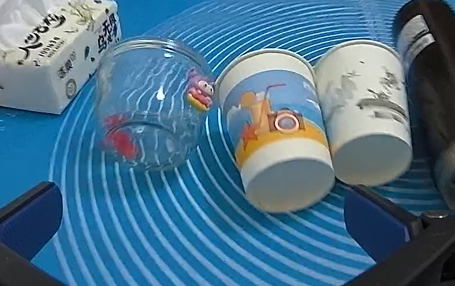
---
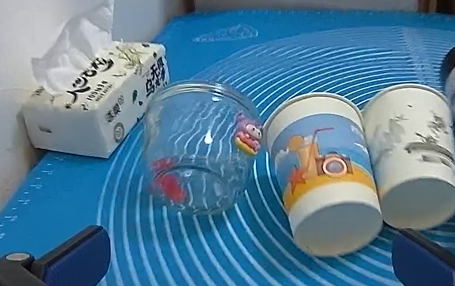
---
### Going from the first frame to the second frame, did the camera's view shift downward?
No

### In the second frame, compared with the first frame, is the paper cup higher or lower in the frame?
Lower

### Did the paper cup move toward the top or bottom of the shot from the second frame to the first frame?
Top

